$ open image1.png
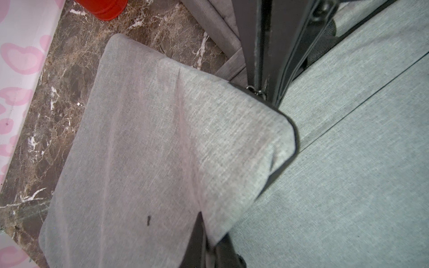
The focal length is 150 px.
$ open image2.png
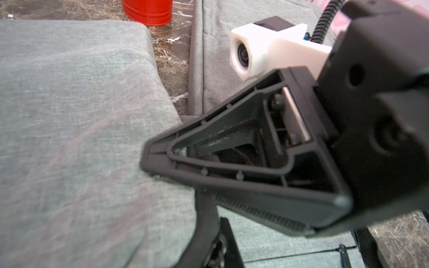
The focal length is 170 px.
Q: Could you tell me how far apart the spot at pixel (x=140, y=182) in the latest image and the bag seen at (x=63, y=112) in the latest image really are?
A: 3.4 inches
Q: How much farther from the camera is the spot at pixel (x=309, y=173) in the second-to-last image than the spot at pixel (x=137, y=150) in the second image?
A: 3.3 inches
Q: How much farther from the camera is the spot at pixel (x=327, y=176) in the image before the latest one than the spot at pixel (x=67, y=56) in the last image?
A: 1.2 inches
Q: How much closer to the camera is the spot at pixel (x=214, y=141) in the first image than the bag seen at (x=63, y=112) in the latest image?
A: 1.3 inches
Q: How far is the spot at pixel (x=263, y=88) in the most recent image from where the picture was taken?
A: 3.2 inches
